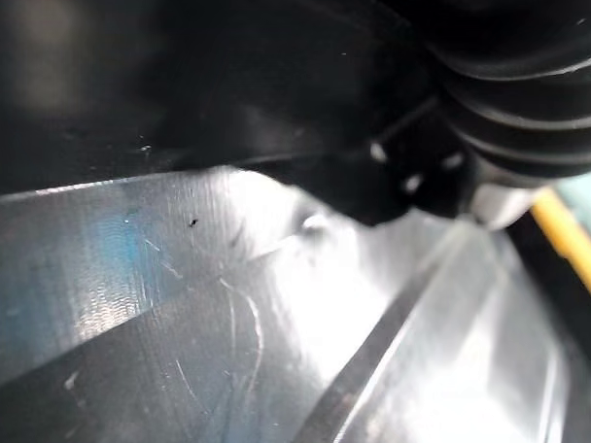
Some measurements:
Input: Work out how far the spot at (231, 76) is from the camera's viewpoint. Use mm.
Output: around 69 mm
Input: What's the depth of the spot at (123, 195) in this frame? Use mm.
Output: around 83 mm
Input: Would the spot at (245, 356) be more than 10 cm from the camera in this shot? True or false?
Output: false
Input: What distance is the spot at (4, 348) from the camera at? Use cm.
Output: around 6.1 cm
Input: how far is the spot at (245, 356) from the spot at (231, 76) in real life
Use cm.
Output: around 7.6 cm
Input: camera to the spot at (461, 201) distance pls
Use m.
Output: around 0.131 m
